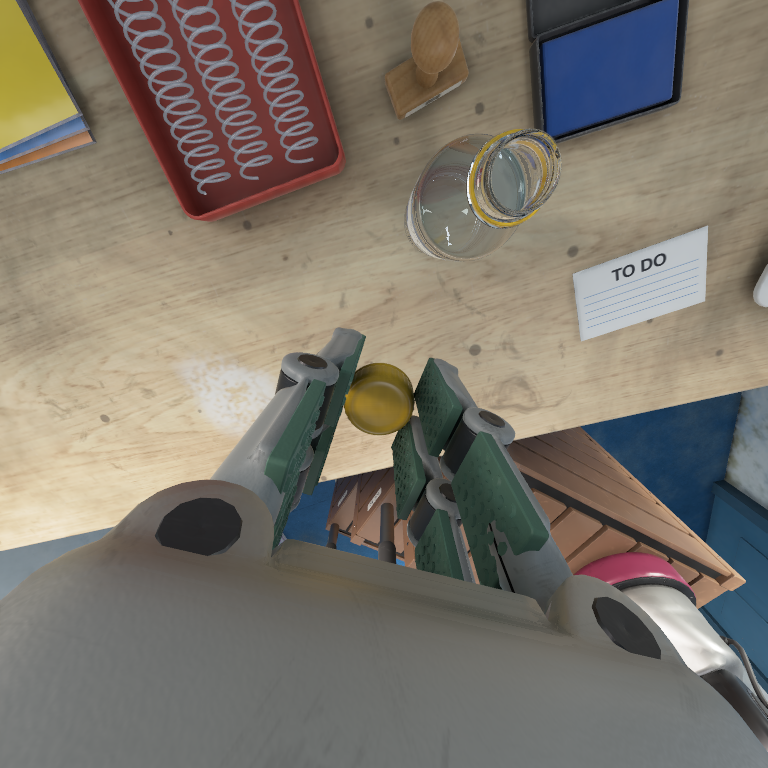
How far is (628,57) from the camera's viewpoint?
24.4cm

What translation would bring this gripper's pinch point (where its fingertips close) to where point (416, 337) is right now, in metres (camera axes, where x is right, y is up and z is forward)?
(0.039, 0.064, 0.222)

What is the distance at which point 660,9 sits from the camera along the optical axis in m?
0.233

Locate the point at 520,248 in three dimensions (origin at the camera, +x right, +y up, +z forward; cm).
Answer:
(13.7, 13.6, 31.2)

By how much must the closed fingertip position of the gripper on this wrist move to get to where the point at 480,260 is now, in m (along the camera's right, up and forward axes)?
(0.100, 0.138, 0.189)

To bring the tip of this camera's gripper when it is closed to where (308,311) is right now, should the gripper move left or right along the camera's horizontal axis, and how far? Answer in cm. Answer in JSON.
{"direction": "left", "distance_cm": 8.0}

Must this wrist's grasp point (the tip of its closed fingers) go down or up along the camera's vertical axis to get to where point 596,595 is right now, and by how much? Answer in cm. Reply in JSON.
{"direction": "down", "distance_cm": 1.9}

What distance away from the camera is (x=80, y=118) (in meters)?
0.267

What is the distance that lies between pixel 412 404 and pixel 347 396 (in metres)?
0.028

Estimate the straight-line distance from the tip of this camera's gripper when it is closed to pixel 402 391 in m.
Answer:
0.014

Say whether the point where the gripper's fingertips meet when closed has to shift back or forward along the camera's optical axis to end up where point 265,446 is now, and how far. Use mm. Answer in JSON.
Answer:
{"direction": "back", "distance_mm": 77}

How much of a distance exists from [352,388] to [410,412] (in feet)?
0.089

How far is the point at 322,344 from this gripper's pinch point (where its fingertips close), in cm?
24.3

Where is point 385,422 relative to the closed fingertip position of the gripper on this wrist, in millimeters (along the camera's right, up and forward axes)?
(3, -5, 9)

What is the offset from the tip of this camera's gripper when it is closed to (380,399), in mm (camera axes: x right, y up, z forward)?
(1, 6, 4)

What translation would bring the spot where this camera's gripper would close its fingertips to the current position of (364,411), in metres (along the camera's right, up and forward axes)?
(-0.006, 0.000, 0.006)

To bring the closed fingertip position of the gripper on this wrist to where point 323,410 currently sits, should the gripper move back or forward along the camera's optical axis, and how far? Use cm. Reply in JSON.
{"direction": "back", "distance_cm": 4.0}

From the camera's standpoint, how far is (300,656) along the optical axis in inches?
1.03

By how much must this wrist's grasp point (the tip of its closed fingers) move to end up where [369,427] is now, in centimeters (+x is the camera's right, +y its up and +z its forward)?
(-0.4, -0.7, 1.0)

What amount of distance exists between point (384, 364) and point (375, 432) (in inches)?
1.20
